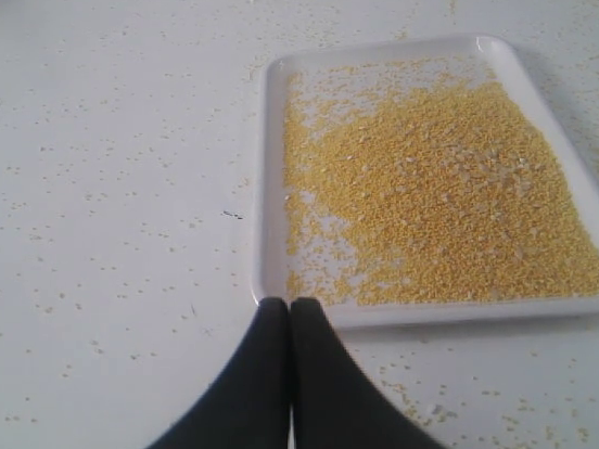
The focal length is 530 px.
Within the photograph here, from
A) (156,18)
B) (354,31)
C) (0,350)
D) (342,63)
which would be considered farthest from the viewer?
(156,18)

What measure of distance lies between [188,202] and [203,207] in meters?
0.01

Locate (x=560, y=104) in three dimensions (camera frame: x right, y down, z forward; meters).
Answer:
(0.180, -0.083, 0.375)

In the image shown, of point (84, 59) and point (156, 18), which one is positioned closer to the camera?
point (84, 59)

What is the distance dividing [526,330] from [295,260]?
0.12 m

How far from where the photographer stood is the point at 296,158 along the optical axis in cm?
35.4

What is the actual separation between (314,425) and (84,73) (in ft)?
1.51

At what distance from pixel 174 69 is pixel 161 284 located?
0.23 meters

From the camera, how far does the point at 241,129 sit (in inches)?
15.22

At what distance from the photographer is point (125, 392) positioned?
0.837 ft

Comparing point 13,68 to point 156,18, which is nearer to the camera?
point 13,68

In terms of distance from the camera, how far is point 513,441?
0.753 feet

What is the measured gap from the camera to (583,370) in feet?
0.81

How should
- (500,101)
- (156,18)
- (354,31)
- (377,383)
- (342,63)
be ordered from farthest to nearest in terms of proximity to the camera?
1. (156,18)
2. (354,31)
3. (342,63)
4. (500,101)
5. (377,383)

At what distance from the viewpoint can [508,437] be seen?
23.1 centimetres

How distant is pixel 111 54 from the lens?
1.574 feet

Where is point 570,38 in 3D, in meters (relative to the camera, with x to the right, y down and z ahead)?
(0.216, -0.149, 0.431)

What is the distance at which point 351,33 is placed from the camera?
0.47 m

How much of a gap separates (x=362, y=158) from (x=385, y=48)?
13.3cm

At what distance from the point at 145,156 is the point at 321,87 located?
0.14m

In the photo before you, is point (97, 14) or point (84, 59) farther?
point (97, 14)

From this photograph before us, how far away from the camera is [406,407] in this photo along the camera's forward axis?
0.795ft

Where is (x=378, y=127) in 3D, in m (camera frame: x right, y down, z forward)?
(0.054, -0.067, 0.367)
